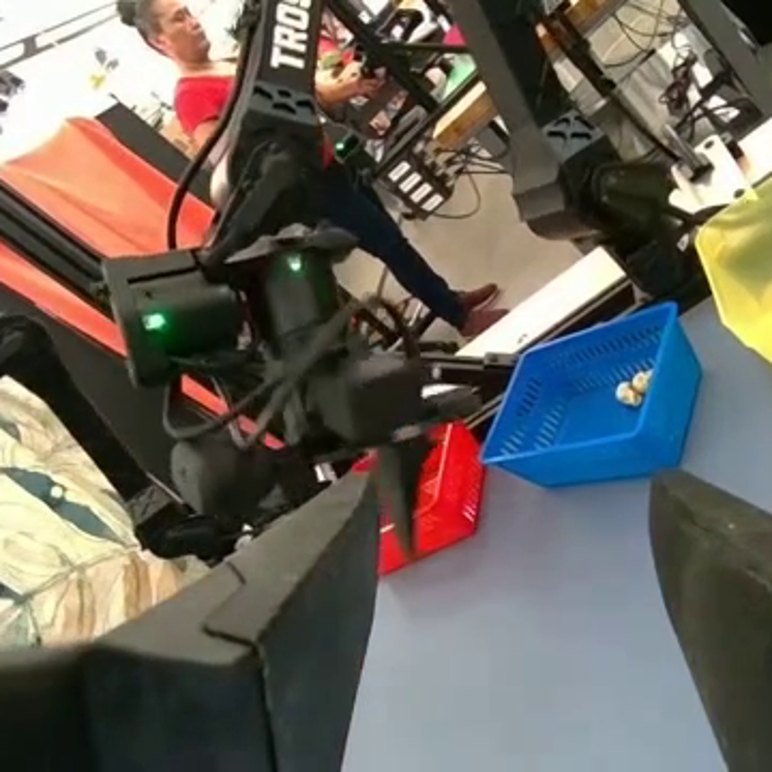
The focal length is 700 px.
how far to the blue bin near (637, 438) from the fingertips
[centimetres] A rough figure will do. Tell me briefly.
About 34 cm straight-line.
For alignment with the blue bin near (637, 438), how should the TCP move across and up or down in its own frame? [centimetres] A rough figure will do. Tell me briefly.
Move 10 cm to the right and 13 cm down.
